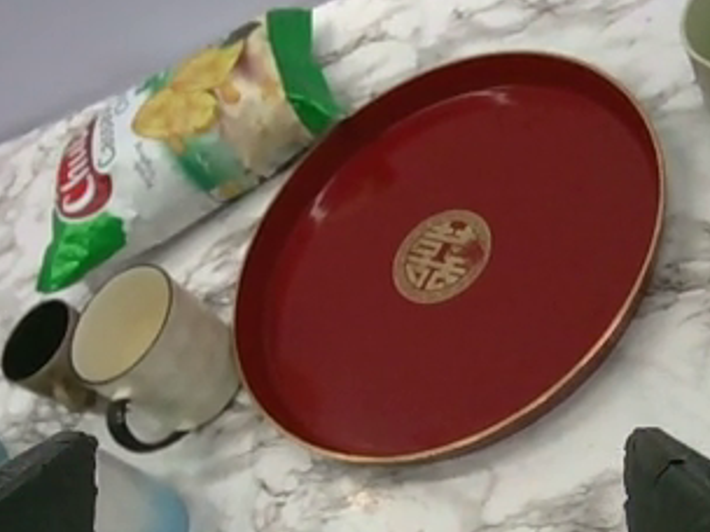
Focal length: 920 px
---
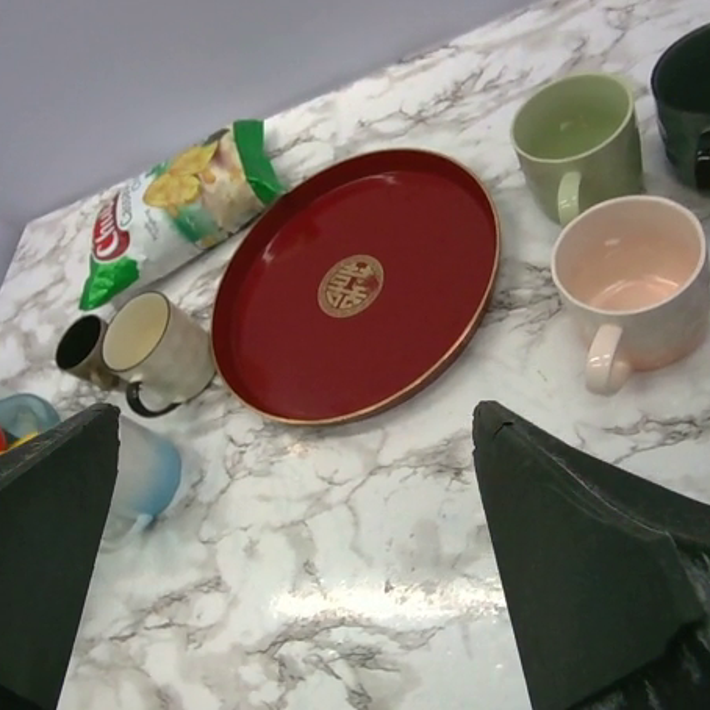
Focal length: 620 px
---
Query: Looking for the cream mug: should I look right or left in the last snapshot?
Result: Left.
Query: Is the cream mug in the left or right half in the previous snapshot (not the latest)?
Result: Left.
